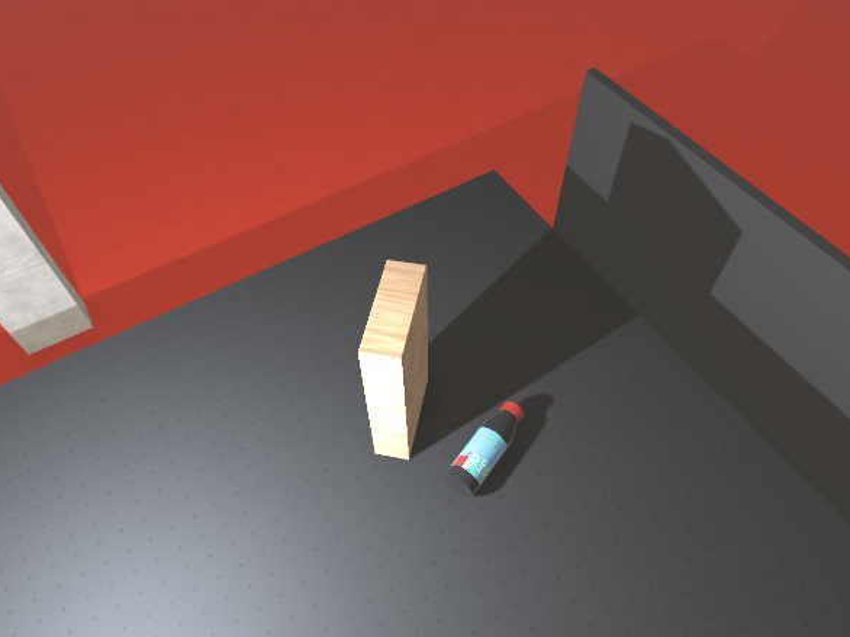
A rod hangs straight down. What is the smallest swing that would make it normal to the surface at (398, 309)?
0 deg
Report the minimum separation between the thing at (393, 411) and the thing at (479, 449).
0.055m
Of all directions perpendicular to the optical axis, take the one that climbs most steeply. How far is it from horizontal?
37 deg
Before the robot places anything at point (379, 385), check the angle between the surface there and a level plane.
90 deg
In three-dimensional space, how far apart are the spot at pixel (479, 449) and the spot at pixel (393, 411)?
0.133m
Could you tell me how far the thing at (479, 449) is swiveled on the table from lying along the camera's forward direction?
36 deg
